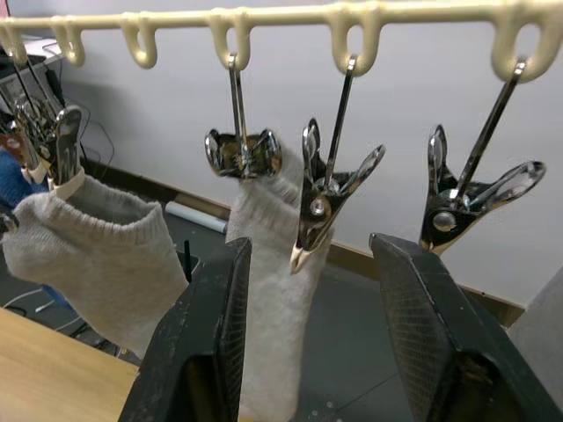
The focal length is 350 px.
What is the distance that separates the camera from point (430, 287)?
7.0cm

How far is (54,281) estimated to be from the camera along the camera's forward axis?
0.200 metres

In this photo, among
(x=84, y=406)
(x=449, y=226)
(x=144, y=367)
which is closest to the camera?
(x=144, y=367)

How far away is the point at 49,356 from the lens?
27.9 cm

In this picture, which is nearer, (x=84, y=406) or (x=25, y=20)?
(x=25, y=20)

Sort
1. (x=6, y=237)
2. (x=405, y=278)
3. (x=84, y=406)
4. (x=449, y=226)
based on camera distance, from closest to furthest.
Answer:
1. (x=405, y=278)
2. (x=449, y=226)
3. (x=6, y=237)
4. (x=84, y=406)

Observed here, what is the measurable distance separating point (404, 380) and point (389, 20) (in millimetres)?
95

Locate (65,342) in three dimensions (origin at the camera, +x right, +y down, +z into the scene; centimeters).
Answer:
(-18.4, 11.6, 28.8)

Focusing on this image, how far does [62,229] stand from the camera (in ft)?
0.593

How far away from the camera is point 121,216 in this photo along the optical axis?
0.684 feet

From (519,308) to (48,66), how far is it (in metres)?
1.465

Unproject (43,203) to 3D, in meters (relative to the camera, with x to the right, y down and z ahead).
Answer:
(-0.120, -0.002, 0.171)

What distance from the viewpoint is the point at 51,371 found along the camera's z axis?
269 mm

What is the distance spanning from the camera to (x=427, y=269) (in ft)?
0.245

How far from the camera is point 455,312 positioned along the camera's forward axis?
64 millimetres

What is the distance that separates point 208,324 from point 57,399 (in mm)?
272

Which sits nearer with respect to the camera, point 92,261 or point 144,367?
point 144,367

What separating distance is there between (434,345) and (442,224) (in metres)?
0.081

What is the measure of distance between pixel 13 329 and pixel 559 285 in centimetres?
110.4

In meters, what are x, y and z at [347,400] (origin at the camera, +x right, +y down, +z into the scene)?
(0.165, 0.489, 0.855)

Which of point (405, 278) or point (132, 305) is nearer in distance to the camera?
point (405, 278)

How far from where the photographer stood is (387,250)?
3.69 inches
